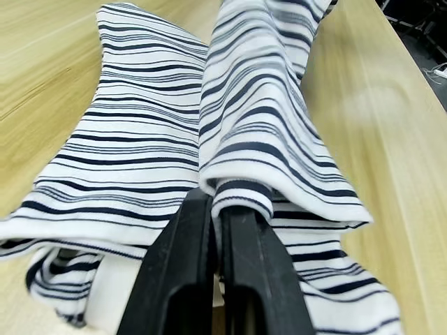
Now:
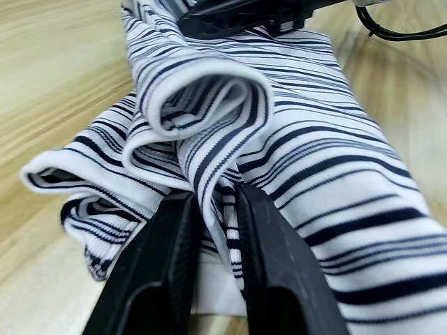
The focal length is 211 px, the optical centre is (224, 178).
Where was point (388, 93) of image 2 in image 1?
hidden
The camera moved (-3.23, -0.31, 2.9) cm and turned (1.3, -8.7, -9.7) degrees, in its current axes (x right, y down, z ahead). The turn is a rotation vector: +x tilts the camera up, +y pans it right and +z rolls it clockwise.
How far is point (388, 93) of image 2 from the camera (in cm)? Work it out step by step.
In image 1: hidden, so can't triangulate
Estimated depth ≈ 18.4 cm
